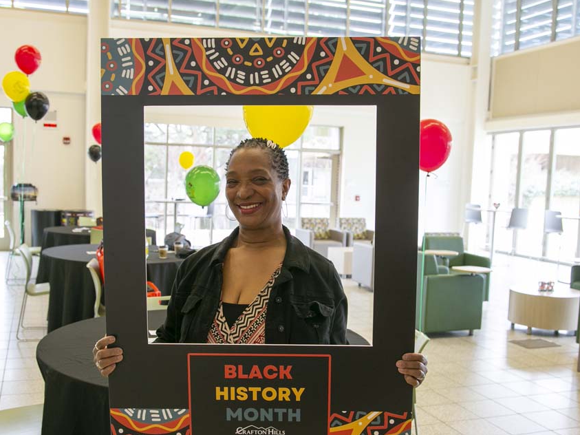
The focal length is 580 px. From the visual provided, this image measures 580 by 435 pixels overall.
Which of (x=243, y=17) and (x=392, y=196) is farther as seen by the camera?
(x=243, y=17)

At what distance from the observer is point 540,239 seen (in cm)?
1247

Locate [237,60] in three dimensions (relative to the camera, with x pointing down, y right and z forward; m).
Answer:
(-0.31, -0.11, 1.16)

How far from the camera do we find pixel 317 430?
47.5 inches

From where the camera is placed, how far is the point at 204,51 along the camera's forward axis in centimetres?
117

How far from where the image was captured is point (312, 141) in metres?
11.9

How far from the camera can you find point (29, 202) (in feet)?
37.3

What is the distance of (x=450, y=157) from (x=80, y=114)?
8.32 meters

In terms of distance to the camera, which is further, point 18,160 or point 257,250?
point 18,160

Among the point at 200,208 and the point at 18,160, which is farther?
the point at 18,160

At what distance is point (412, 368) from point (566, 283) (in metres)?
9.53

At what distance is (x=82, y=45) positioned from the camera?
447 inches

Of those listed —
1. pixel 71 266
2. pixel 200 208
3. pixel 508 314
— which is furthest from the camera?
pixel 508 314

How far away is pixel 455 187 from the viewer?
14092 mm

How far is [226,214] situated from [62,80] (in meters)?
11.0

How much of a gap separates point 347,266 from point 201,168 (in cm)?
284

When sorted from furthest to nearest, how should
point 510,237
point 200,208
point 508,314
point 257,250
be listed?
point 510,237
point 508,314
point 200,208
point 257,250

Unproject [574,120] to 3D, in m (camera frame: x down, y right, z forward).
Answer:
(-1.85, 5.42, 11.41)

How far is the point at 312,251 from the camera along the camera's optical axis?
1467 mm

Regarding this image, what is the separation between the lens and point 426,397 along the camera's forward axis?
4.35 meters

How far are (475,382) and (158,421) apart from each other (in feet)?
13.5

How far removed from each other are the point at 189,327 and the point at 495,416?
334 cm

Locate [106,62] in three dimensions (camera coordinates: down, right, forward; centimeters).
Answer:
(-31, -37, 118)
